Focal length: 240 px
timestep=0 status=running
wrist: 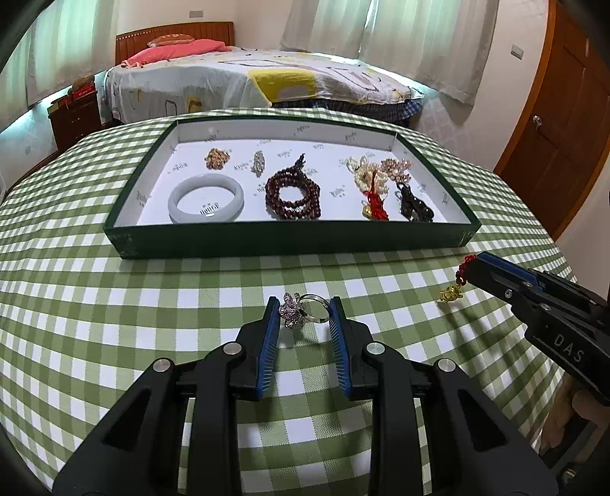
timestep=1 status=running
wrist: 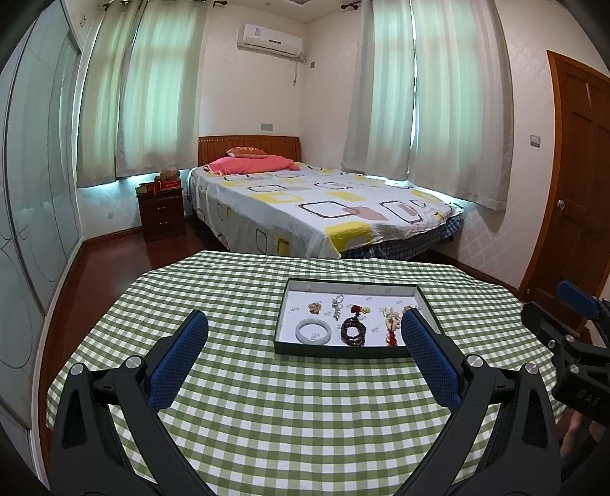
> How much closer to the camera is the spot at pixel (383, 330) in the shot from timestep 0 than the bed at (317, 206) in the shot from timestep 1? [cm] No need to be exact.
90 cm
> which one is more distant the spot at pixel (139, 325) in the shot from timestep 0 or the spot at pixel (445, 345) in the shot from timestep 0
The spot at pixel (445, 345) in the shot from timestep 0
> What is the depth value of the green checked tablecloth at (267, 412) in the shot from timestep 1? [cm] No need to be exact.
28 cm
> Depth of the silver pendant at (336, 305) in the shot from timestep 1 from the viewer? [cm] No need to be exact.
52 cm
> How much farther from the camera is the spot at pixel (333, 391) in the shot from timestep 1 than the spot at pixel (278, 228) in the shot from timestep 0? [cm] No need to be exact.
17 cm
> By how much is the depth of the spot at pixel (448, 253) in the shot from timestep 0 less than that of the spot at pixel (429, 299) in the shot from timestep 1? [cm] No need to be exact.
34 cm
